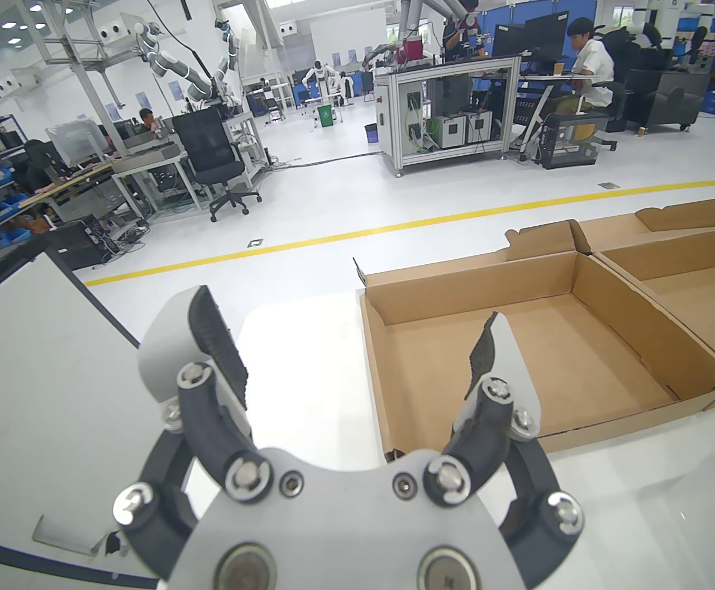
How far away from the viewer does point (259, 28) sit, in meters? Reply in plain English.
Point (259, 28) has a depth from the camera of 4.805 meters.
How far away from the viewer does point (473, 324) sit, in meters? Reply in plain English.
Point (473, 324) has a depth from the camera of 0.381 meters.
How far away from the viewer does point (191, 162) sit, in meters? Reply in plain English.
Point (191, 162) has a depth from the camera of 2.743 meters.
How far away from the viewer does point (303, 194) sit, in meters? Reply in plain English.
Point (303, 194) has a depth from the camera of 2.984 meters.
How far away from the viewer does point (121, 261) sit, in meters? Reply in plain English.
Point (121, 261) has a depth from the camera of 2.545 meters.
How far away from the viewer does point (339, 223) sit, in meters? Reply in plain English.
Point (339, 223) has a depth from the camera of 2.300 meters.
